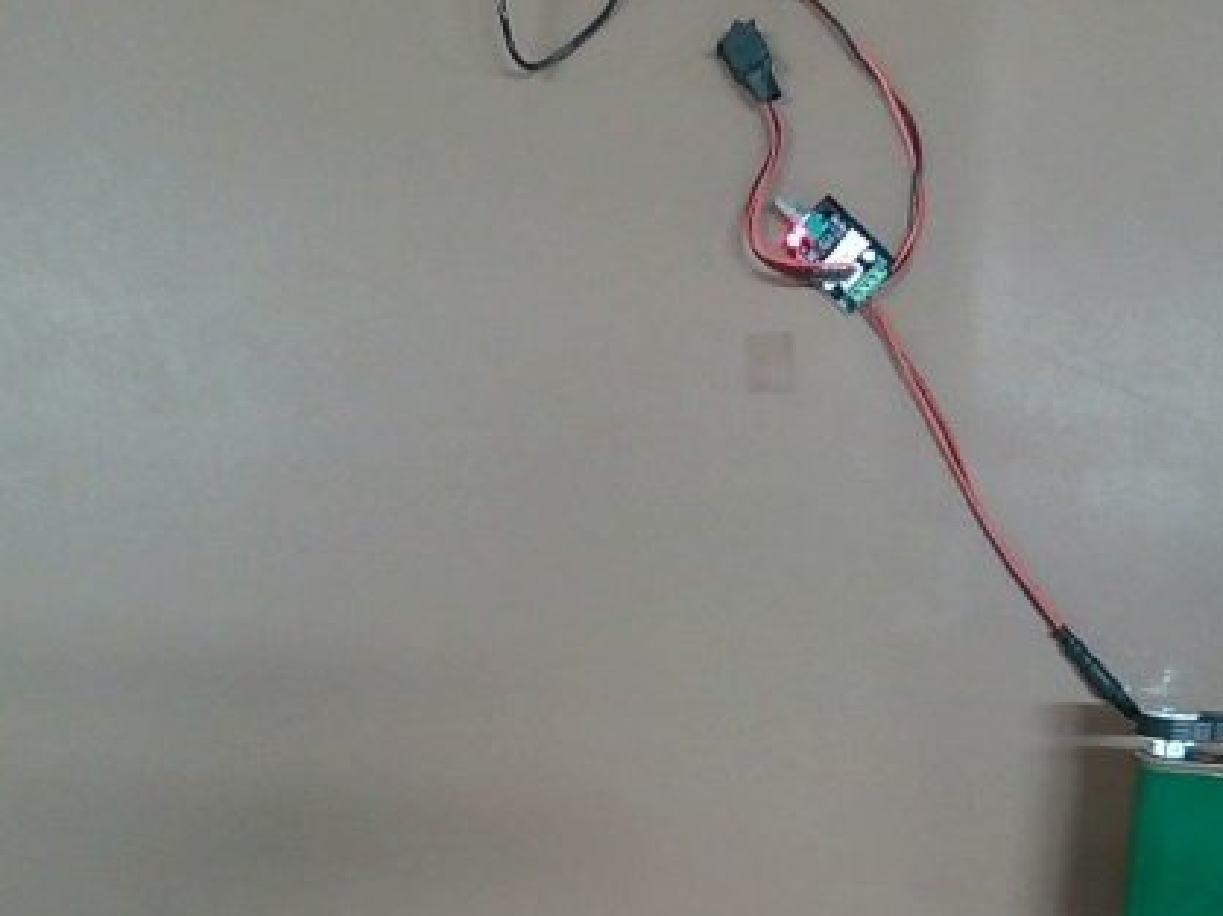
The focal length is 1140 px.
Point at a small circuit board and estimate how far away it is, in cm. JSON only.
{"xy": [826, 235], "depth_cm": 55.6}
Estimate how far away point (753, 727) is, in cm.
58.4
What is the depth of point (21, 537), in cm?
56.8
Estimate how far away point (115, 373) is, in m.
0.562
